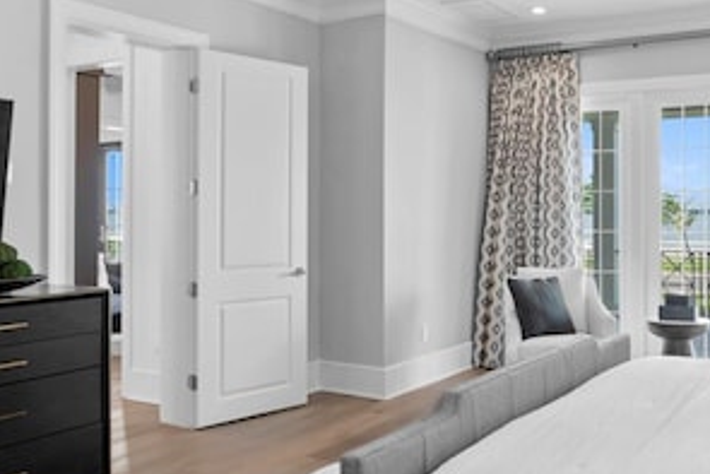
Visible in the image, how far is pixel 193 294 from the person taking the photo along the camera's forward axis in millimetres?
4787

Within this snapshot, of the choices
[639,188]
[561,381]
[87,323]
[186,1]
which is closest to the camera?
[561,381]

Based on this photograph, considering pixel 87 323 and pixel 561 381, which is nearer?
pixel 561 381

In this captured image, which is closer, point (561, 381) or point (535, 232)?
point (561, 381)

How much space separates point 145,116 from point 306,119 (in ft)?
3.33

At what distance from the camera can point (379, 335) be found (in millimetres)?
5312

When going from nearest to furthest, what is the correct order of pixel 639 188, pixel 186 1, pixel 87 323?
pixel 87 323 → pixel 186 1 → pixel 639 188

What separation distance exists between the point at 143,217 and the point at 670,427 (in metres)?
4.08

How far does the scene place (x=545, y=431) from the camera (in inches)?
80.8

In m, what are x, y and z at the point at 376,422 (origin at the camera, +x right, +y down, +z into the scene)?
(0.15, 1.07, 4.73)

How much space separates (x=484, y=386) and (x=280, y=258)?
297 centimetres

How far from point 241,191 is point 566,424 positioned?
310 cm

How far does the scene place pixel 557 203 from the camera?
18.8 feet

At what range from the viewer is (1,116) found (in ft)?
12.1

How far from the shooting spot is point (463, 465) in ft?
6.11

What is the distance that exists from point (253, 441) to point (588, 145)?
10.6 feet

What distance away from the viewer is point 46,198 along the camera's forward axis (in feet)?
13.2

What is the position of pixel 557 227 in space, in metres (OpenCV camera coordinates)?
(1.49, -0.07, 5.73)

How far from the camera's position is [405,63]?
17.6 feet

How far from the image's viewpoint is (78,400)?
3.63m

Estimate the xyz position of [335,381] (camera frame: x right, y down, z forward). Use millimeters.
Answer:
(-100, 965, 5533)

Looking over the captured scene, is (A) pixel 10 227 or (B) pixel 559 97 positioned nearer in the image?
(A) pixel 10 227

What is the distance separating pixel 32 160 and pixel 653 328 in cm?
341
